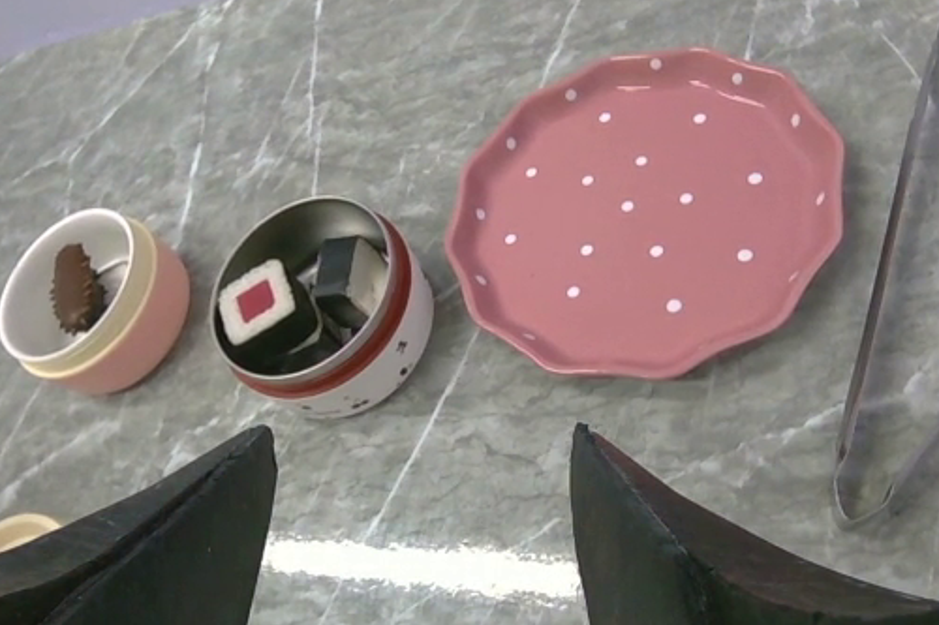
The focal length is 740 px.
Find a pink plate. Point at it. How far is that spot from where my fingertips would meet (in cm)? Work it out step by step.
Where the fingertips would meet: at (417, 446), depth: about 14.9 cm
Pink plate: at (648, 216), depth: about 37.9 cm
Forward = object depth - fingertip depth = 37.9 - 14.9 = 23.0 cm
Right of the fingertips: about 11.0 cm
Down from the fingertips: about -8.9 cm
Straight-line distance = sqrt(forward^2 + right^2 + down^2) = sqrt(23.0^2 + 11.0^2 + (-8.9)^2) = 27.0 cm
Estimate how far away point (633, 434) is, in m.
0.345
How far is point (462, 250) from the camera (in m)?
0.404
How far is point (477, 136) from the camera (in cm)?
45.8
